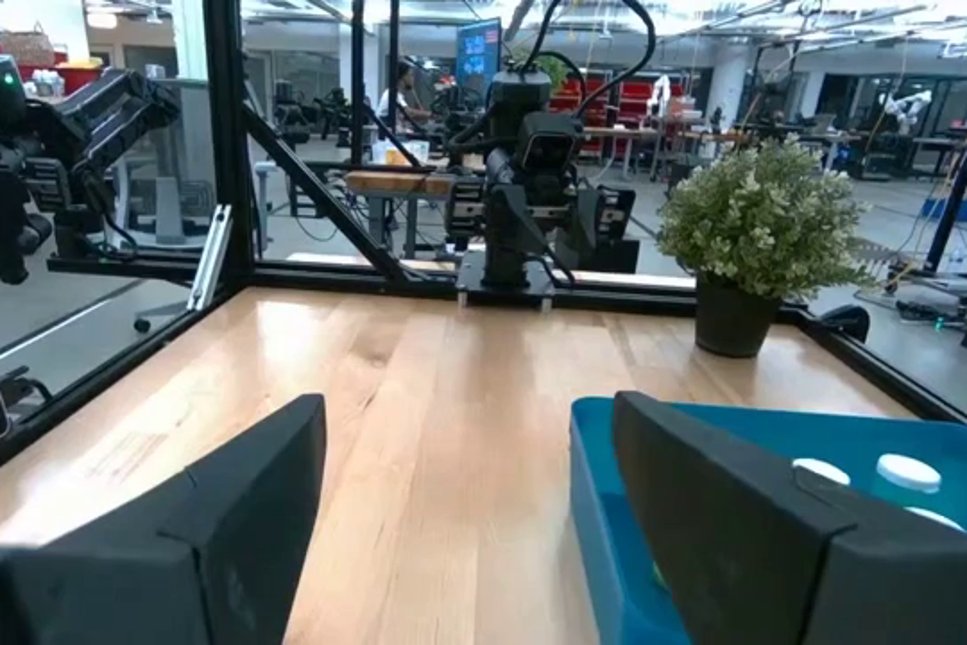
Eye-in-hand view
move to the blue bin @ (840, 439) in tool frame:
25 cm right; 14 cm down; 22 cm forward
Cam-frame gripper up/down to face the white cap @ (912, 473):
Down
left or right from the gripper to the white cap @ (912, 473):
Right
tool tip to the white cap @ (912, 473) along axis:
17 cm
